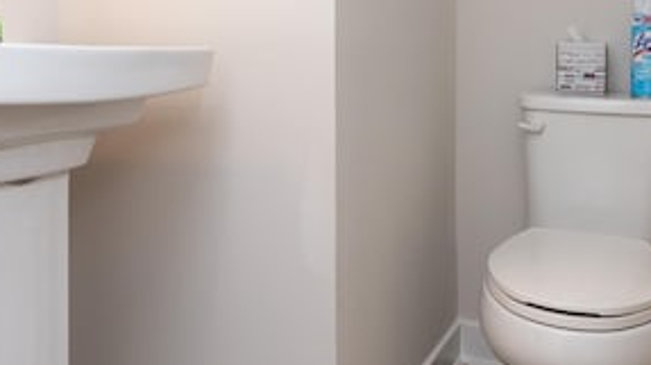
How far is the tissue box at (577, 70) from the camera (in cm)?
170.0
